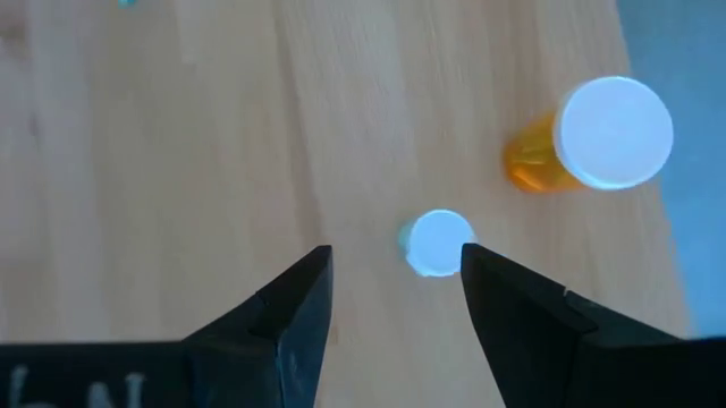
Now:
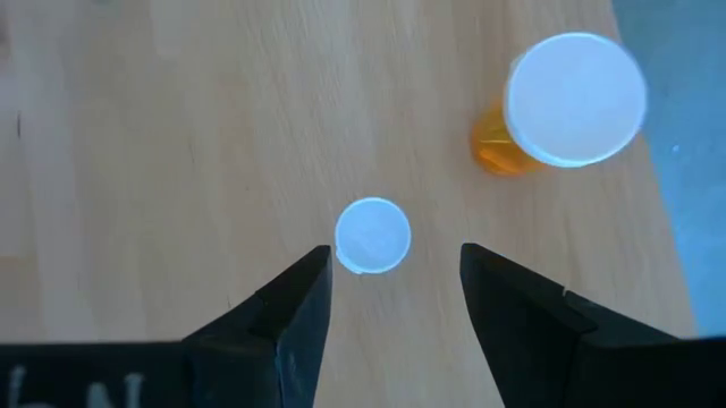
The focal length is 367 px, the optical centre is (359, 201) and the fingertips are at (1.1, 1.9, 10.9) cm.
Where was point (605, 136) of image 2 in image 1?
[635, 166]
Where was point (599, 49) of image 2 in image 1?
[634, 92]
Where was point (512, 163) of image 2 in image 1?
[540, 183]
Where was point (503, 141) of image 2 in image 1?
[535, 162]
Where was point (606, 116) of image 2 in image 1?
[637, 148]
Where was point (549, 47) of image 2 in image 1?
[594, 88]
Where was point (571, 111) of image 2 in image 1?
[609, 142]
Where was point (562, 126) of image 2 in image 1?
[602, 154]
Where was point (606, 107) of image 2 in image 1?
[637, 141]
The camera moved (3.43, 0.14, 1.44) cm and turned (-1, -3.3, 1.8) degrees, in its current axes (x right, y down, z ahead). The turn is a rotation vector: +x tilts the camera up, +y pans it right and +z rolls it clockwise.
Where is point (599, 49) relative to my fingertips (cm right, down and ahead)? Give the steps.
In image 1: (634, 92)
Lens distortion: small
With the camera's turn undone = (634, 92) rotated by (1, 3.3, -1.8) degrees = (666, 70)
Shift in x = 666 - 599 = 67 px
Pixels from centre = 666 - 359 = 307 px
Depth = (focal length * move right - pixels from centre * move ahead) / shift = (367 * 3.43 - 307 * 1.44) / 67 = (1258.81 - 442.08) / 67 = 816.73 / 67 = 12.2 cm
Right of the camera: about 8.1 cm
Down from the camera: about -5.2 cm
Offset = (right, down, depth) - fingertips = (8.1, -5.2, 12.2) - (1.1, 1.9, 10.9) = (7.0, -7.1, 1.3) cm
If I closed now, would that point be between the fingertips? no
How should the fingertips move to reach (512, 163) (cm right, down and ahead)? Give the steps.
In image 1: (540, 183)
Lens distortion: small
With the camera's turn undone = (540, 183) rotated by (1, 3.3, -1.8) degrees = (567, 170)
Shift in x = 567 - 512 = 55 px
Pixels from centre = 567 - 359 = 208 px
Depth = (focal length * move right - pixels from centre * move ahead) / shift = (367 * 3.43 - 208 * 1.44) / 55 = (1258.81 - 299.52) / 55 = 959.29 / 55 = 17.4 cm
Right of the camera = (x - centre x) * depth / focal length = (512 - 359) * 17.4 / 367 = 7.3 cm
Down from the camera = (y - centre y) * depth / focal length = (163 - 201) * 17.4 / 367 = -1.8 cm
Offset = (right, down, depth) - fingertips = (7.3, -1.8, 17.4) - (1.1, 1.9, 10.9) = (6.2, -3.7, 6.5) cm
If I closed now, would that point be between the fingertips? no
